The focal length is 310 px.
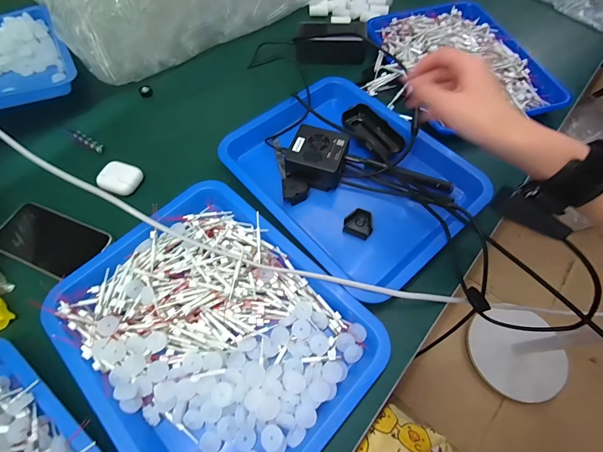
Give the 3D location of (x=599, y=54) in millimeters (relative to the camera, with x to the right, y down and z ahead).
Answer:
(596, -343, 621)

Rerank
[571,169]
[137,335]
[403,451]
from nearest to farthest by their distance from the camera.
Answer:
[571,169]
[137,335]
[403,451]

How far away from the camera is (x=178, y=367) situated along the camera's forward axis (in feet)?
1.131

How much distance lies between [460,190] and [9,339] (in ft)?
1.952

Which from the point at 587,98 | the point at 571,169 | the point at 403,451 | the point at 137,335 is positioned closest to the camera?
the point at 571,169

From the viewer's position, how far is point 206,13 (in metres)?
0.575

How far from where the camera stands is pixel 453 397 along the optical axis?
102.0 centimetres

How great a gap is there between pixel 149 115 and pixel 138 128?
1.31 inches

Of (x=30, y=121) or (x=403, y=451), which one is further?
(x=30, y=121)

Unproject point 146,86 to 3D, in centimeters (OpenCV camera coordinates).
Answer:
(-28.4, -25.7, 56.8)

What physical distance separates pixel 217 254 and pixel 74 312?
17.1 centimetres

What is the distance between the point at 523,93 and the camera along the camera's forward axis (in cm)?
52.0

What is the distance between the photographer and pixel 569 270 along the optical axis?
117.7cm

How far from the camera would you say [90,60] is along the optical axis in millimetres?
512

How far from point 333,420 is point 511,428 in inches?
38.58

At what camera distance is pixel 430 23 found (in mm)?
596

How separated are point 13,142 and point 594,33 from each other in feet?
3.364

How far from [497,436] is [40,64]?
149.4 cm

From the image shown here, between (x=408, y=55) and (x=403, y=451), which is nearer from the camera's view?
(x=403, y=451)

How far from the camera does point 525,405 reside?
0.957 metres

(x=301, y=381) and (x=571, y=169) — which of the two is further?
(x=301, y=381)

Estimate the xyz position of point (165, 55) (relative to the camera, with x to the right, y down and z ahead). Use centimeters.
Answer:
(-25.3, -31.8, 57.6)

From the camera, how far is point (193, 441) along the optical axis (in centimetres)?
31.3
